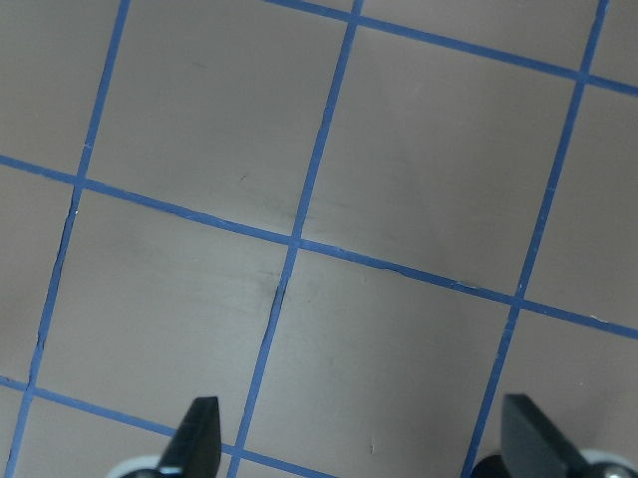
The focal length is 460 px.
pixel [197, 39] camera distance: 48.5 cm.
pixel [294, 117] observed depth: 48.3 cm.
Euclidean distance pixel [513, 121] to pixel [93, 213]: 45.4 cm.
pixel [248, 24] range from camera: 48.2 cm.
